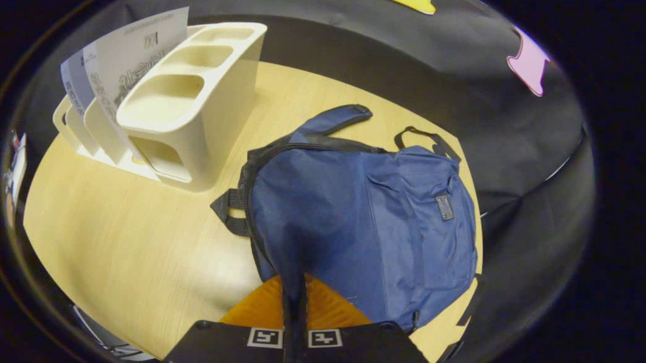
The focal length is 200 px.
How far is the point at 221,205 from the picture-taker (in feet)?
0.837

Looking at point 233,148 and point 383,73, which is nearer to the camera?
point 233,148

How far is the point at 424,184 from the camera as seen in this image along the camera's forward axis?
1.057ft

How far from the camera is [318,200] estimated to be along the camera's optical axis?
0.248 m

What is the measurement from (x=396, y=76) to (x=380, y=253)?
525 mm

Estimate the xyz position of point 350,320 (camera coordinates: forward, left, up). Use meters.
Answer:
(0.078, -0.017, -0.076)

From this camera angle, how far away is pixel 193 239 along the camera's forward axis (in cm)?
23.0

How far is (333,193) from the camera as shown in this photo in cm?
26.0

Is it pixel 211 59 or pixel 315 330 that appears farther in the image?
pixel 211 59

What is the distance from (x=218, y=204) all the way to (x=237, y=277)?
118 mm

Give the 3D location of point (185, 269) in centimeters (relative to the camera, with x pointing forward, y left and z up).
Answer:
(20.3, 18.2, -13.0)

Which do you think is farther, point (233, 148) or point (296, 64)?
point (296, 64)

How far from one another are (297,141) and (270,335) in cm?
27.6

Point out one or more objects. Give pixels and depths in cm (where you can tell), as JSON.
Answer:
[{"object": "cream bookshelf", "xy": [192, 104]}, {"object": "wooden table", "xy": [148, 254], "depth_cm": 19.3}]

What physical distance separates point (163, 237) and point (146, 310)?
0.445ft

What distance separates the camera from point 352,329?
6.5cm

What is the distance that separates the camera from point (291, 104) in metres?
0.435

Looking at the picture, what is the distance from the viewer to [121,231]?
0.619 feet
